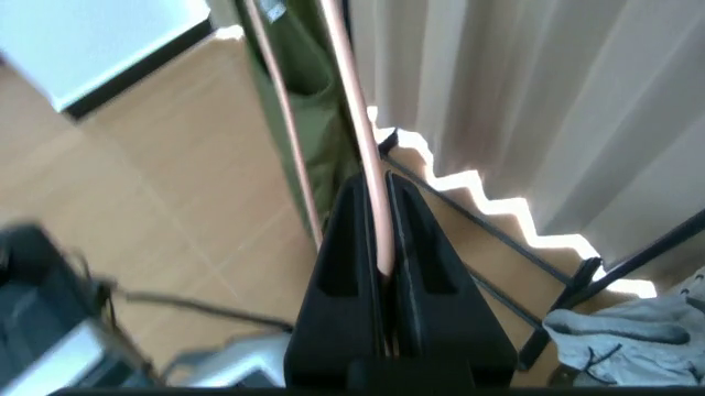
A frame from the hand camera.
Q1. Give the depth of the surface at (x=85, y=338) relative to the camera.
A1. About 39.5 centimeters.

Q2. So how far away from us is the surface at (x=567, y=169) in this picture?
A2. About 85.4 centimeters.

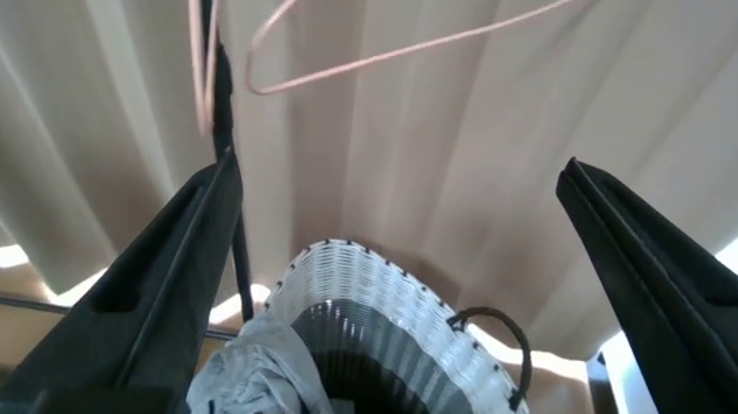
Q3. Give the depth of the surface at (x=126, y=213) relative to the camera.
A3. About 91.6 centimeters.

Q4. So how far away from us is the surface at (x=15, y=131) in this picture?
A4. About 78.4 centimeters.

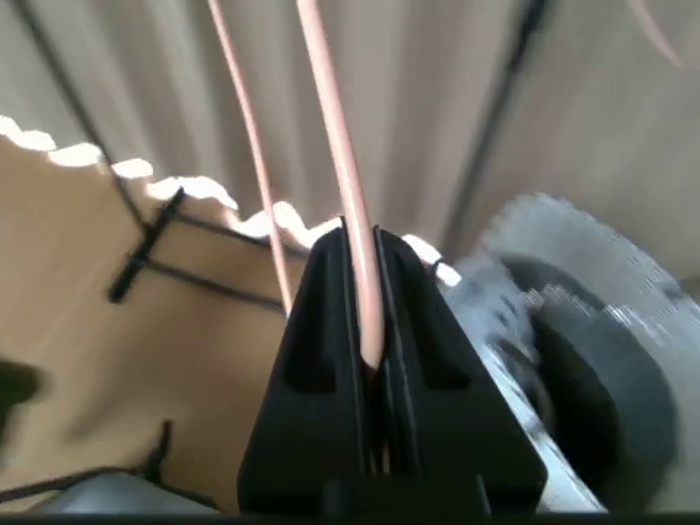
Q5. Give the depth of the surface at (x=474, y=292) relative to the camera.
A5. About 63.7 centimeters.

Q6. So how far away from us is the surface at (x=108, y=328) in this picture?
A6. About 116.9 centimeters.

